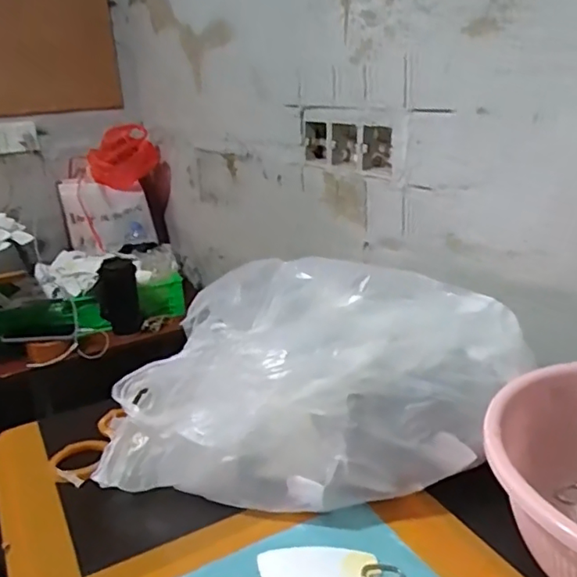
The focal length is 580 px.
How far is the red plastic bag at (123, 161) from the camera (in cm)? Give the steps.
Edge pixels: (94, 181), (147, 132)
Actual span ≈ 20.9 cm
Span in the image = √((147 − 94)² + (181 − 132)²) = 72 px
Depth = focal length × actual span / span in the image = 580 × 20.9 / 72 = 168.4 cm
